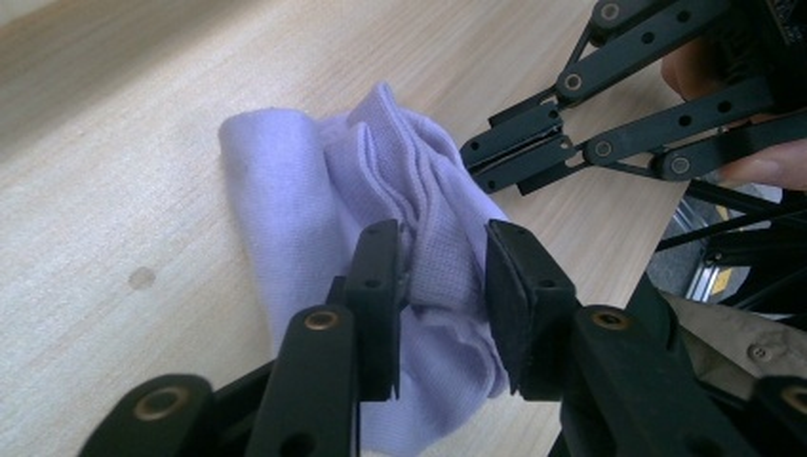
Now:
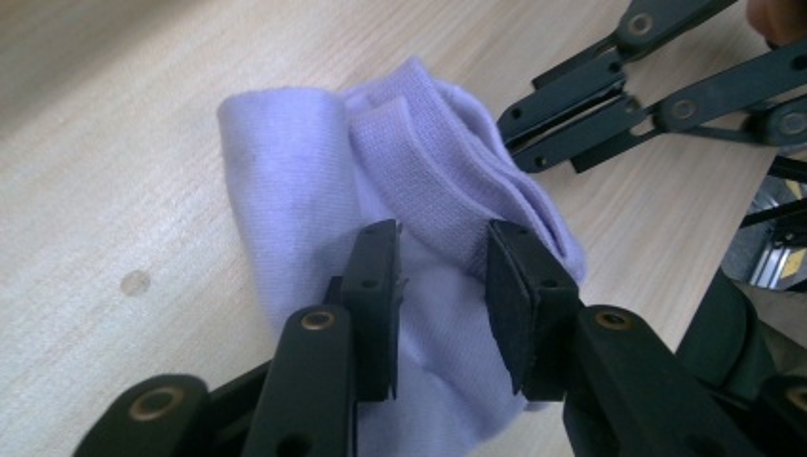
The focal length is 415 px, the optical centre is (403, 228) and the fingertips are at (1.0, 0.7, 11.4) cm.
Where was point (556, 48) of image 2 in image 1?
[510, 90]
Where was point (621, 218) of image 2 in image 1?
[561, 234]
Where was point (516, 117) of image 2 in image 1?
[475, 148]
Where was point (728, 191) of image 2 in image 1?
[648, 215]
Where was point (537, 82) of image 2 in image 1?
[492, 121]
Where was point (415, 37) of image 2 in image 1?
[392, 72]
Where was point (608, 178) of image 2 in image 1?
[551, 199]
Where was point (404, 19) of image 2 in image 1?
[383, 57]
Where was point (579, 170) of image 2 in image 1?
[523, 193]
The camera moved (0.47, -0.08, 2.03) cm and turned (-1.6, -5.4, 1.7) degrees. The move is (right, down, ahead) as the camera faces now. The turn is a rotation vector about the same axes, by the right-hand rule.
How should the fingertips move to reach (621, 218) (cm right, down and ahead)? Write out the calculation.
Same point in image 1: (561, 234)
Lens distortion: small, but the shift is too small to rely on once the turn is undone
Depth by eye ~ 15.4 cm
Right of the camera = (x - centre x) * depth / focal length = (621 - 403) * 15.4 / 415 = 8.1 cm
Down from the camera = (y - centre y) * depth / focal length = (218 - 228) * 15.4 / 415 = -0.4 cm
From the fingertips = (right, down, depth) - fingertips = (8.1, -0.4, 15.4) - (1.0, 0.7, 11.4) = (7.1, -1.1, 4.0) cm
Between the fingers? no
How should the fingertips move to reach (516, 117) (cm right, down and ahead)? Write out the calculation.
Same point in image 1: (475, 148)
Lens distortion: small
Without the rotation = (475, 148) rotated by (1.6, 5.4, -1.7) degrees = (514, 131)
Shift in y = 131 - 117 = 14 px
Pixels from centre = 131 - 228 = -97 px
Depth = (focal length * move down - pixels from centre * move ahead) / shift = (415 * (-0.08) - (-97) * 2.03) / 14 = (-33.2 - (-196.91)) / 14 = 163.71 / 14 = 11.7 cm
Right of the camera = (x - centre x) * depth / focal length = (516 - 403) * 11.7 / 415 = 3.2 cm
Down from the camera = (y - centre y) * depth / focal length = (117 - 228) * 11.7 / 415 = -3.1 cm
From the fingertips = (right, down, depth) - fingertips = (3.2, -3.1, 11.7) - (1.0, 0.7, 11.4) = (2.2, -3.8, 0.3) cm
Between the fingers? no
